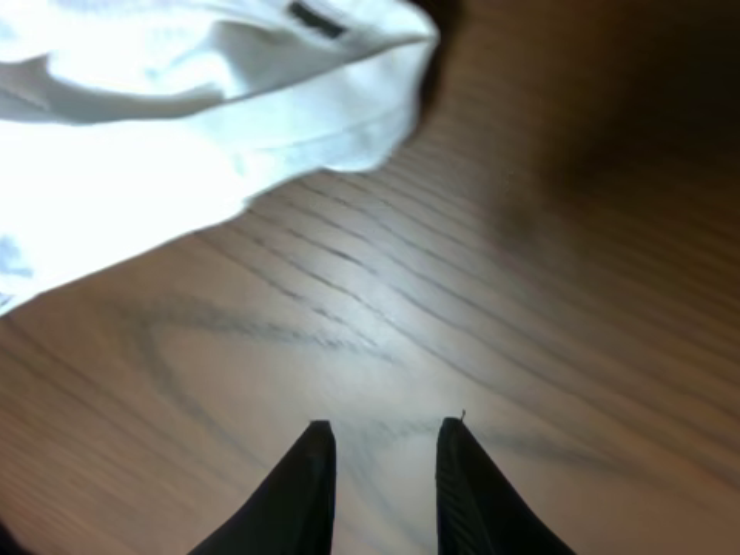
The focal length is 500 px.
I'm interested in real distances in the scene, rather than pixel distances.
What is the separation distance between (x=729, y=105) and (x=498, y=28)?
0.059 meters

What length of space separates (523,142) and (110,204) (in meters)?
0.133

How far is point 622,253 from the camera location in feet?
0.442

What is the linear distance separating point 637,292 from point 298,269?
103mm

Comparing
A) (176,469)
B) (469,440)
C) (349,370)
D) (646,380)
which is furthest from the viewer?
(176,469)

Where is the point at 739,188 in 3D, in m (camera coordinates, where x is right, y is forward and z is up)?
(0.093, 0.122, 0.022)

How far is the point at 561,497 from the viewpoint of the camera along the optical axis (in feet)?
0.533

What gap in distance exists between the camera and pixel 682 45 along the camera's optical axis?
0.116 meters

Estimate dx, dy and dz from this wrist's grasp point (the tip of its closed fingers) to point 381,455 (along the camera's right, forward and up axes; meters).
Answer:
(0.001, 0.084, -0.029)

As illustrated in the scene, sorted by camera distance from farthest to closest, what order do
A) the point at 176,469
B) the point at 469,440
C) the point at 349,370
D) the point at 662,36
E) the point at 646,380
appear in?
1. the point at 176,469
2. the point at 349,370
3. the point at 646,380
4. the point at 662,36
5. the point at 469,440

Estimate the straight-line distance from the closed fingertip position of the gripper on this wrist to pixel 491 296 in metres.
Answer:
0.070

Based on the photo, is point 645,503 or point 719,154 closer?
point 719,154

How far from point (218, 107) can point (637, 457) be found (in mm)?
161

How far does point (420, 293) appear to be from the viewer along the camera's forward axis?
6.14 inches

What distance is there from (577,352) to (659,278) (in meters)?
0.031

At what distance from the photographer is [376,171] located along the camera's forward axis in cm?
14.8

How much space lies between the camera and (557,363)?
149 mm

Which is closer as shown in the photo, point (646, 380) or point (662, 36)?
point (662, 36)

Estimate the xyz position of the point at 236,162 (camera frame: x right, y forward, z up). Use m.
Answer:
(-0.038, 0.144, 0.033)

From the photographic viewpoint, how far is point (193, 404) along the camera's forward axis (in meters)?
0.198

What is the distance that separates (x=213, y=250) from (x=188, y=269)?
0.013m

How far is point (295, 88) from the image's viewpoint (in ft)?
0.433

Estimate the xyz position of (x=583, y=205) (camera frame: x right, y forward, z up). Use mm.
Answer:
(58, 134, 20)

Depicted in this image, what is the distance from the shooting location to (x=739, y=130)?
118mm

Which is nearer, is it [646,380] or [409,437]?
[646,380]

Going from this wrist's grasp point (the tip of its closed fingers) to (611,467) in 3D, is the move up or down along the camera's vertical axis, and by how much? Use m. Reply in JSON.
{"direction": "down", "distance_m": 0.026}

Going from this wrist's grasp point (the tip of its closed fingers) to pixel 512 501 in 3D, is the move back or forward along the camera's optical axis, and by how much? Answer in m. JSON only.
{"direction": "back", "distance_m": 0.031}
